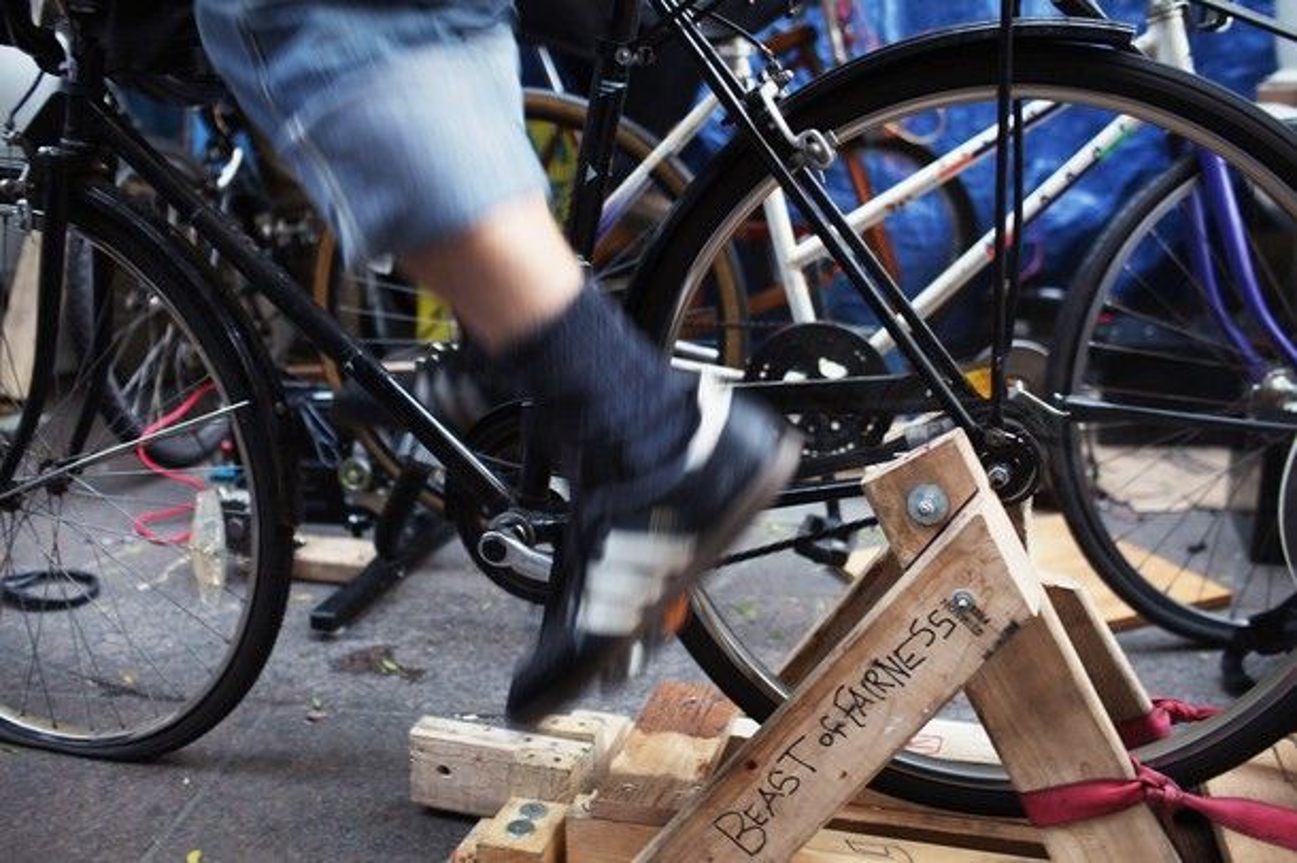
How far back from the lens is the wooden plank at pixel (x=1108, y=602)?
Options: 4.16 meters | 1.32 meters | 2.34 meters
2.34 meters
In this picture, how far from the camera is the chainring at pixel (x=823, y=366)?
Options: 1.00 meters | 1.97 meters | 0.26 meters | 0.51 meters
1.97 meters
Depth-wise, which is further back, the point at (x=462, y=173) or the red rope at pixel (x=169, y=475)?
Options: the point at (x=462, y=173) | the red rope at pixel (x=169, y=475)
the red rope at pixel (x=169, y=475)
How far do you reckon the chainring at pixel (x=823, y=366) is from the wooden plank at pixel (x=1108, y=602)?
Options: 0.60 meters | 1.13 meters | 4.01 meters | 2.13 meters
0.60 meters
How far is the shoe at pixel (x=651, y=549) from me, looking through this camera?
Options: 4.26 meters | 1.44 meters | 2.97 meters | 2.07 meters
1.44 meters
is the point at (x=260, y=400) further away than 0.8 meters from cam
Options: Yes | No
Yes
